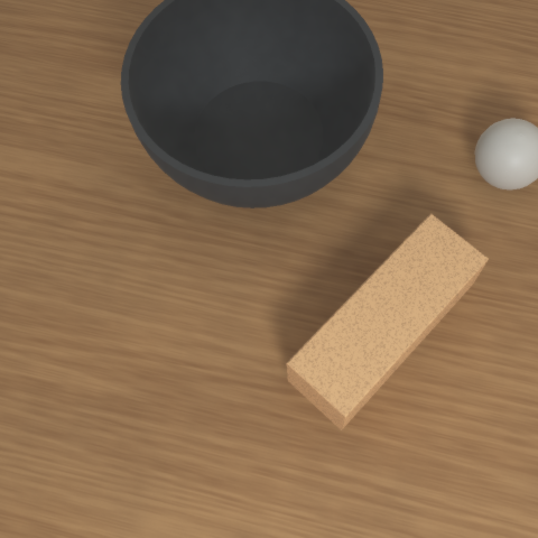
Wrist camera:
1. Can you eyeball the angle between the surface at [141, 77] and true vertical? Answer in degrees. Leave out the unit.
9
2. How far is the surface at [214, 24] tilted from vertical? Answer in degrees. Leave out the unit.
19
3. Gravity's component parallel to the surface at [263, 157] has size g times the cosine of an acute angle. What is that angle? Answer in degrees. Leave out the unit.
90
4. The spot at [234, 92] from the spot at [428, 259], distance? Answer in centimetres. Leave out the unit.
18.1
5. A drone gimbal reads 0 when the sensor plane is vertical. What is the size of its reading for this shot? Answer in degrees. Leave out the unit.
68
